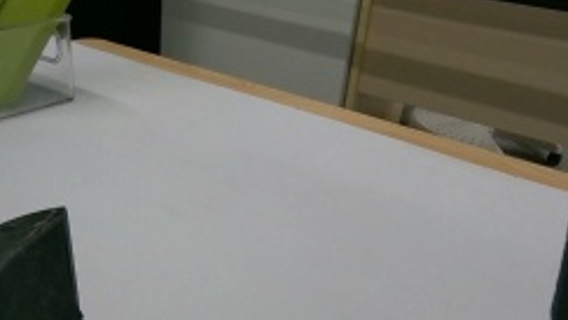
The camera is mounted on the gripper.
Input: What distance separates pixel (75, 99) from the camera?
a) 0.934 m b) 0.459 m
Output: b
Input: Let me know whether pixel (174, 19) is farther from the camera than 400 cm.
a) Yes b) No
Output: b
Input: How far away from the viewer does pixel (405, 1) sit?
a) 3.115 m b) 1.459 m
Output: b
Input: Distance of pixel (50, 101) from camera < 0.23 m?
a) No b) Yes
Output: a
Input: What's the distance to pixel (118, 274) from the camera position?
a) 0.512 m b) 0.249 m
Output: b
